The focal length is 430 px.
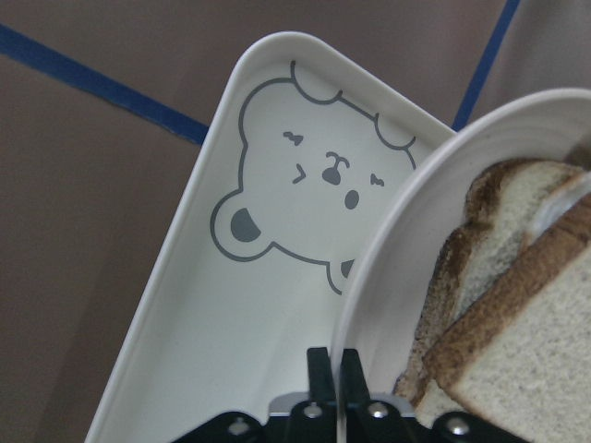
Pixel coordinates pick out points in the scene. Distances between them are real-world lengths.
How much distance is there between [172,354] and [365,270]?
3.75 inches

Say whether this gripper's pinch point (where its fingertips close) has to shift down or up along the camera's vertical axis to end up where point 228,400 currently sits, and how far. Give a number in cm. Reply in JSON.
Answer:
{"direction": "down", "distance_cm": 2.5}

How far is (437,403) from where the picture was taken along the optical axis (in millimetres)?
167

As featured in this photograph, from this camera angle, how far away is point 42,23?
146 mm

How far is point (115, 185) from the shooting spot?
0.537 ft

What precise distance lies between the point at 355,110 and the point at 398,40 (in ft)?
0.146

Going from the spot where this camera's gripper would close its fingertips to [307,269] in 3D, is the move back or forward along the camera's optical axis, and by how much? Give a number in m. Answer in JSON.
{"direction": "forward", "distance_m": 0.045}

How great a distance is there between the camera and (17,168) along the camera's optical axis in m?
0.148

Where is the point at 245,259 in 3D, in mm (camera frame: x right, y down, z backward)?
(-24, 17, -191)

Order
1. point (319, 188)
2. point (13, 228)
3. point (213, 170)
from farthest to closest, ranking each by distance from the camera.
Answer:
point (319, 188) → point (213, 170) → point (13, 228)

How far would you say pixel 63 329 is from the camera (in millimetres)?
163

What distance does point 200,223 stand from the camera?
17.9cm

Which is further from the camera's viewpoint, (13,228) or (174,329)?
(174,329)

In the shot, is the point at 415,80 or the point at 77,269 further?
the point at 415,80

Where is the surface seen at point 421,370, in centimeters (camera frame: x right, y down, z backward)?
(4.7, 5.8, -16.6)

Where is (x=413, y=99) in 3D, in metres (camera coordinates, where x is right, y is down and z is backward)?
(0.059, -0.063, -0.221)

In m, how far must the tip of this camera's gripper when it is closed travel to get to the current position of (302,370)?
0.057

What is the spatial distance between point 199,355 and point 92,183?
8.6 centimetres

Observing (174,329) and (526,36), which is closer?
(174,329)

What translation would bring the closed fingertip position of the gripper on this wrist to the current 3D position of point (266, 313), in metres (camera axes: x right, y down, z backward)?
(-0.027, -0.015, -0.039)

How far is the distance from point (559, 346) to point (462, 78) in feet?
0.478

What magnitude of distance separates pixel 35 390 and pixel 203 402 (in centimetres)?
6.7

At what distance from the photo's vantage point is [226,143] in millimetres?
179

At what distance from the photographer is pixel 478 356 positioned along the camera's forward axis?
0.159 metres

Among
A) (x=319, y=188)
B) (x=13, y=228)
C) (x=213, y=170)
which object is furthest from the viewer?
(x=319, y=188)

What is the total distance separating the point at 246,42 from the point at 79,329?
0.436 feet

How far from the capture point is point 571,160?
0.576 ft
